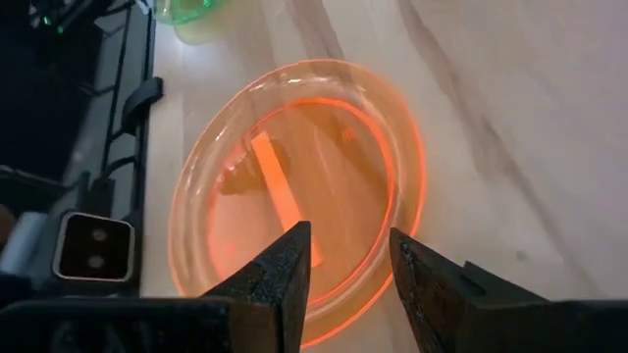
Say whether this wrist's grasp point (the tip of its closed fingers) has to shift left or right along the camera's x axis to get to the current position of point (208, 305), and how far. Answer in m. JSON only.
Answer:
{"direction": "left", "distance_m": 0.023}

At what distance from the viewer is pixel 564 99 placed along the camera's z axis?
0.126 meters

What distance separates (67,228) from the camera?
186mm

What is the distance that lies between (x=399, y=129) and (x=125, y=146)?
0.807ft

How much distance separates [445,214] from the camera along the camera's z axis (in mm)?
134

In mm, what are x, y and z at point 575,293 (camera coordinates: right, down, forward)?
(87, 38, 105)

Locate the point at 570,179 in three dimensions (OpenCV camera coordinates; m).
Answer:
(0.094, 0.001, 0.116)

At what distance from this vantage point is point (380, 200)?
14.9 centimetres

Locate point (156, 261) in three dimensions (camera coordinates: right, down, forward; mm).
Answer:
(-106, 56, 212)

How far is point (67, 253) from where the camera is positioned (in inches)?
7.13

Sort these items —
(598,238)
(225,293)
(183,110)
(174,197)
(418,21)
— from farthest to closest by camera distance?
(183,110)
(174,197)
(418,21)
(598,238)
(225,293)

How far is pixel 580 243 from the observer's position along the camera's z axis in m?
0.109

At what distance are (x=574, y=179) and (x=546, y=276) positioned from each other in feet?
0.121

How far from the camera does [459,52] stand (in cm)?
15.6

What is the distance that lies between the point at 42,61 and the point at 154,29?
11.98 inches

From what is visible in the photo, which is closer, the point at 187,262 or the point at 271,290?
the point at 271,290

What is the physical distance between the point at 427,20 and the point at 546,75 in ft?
0.226

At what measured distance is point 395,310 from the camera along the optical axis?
0.130 metres

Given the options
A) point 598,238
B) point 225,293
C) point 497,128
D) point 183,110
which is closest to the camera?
point 225,293

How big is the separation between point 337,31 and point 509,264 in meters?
0.165

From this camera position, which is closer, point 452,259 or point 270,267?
point 270,267

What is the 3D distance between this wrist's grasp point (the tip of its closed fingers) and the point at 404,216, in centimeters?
4.3

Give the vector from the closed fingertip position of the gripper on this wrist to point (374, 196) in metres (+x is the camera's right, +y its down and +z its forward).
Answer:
(0.017, -0.010, 0.042)

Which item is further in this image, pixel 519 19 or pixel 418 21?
pixel 418 21

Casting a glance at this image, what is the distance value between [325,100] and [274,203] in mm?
67

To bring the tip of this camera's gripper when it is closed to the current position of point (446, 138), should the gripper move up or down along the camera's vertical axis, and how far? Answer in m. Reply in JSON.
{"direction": "up", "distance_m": 0.037}

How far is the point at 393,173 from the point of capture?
15.0 cm
